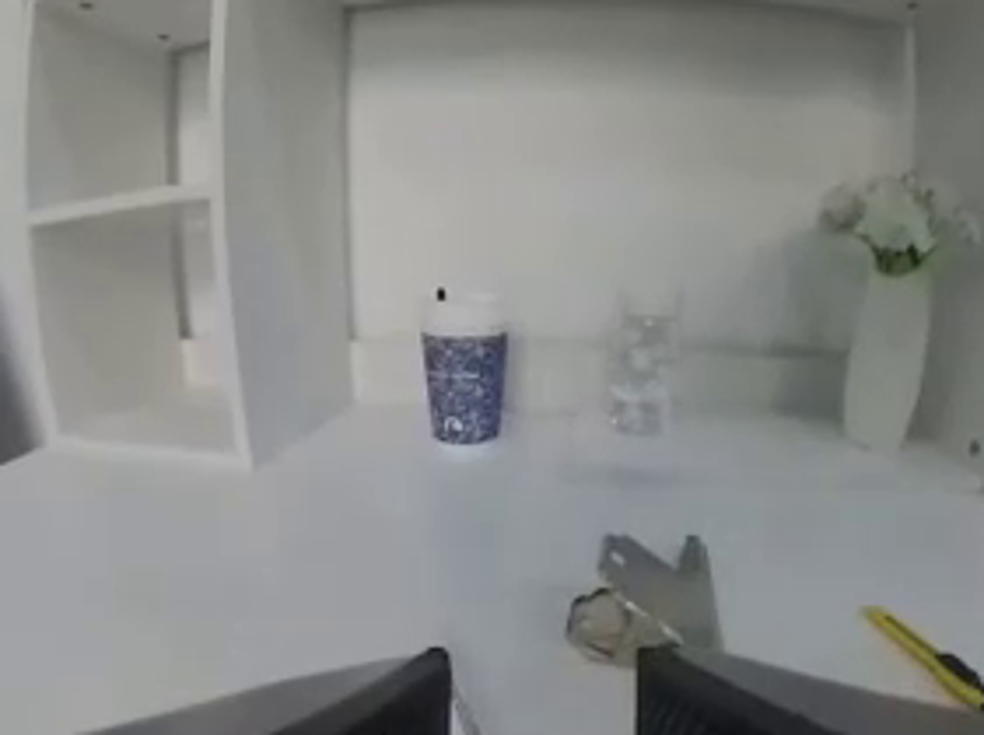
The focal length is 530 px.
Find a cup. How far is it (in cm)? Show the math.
Pixel: (463, 330)
Opposite edges: (463, 295), (463, 442)
Size in pixels = 442 − 295 = 147 px
Real size ≈ 13.5 cm
Distance from the camera = focal length × real size / size in pixels = 530 × 13.5 / 147 = 48.7 cm
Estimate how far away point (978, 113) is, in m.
0.40
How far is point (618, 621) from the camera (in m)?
0.26
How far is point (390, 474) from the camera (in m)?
0.45
